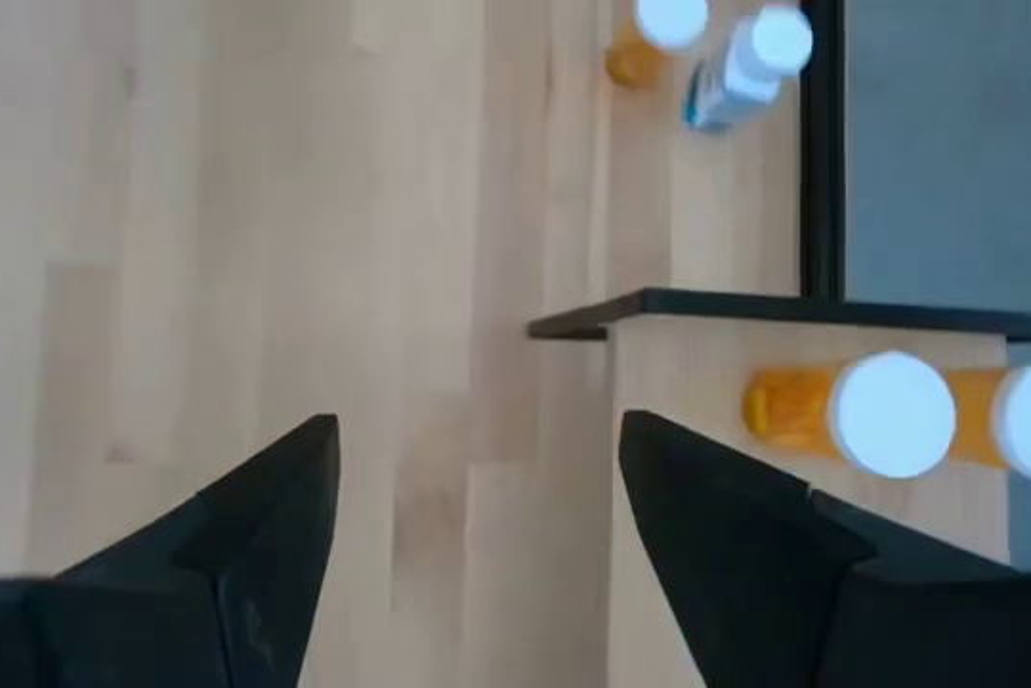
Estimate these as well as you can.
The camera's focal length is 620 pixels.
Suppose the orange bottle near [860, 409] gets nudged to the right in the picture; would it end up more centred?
No
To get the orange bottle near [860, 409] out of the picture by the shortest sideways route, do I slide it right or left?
Right
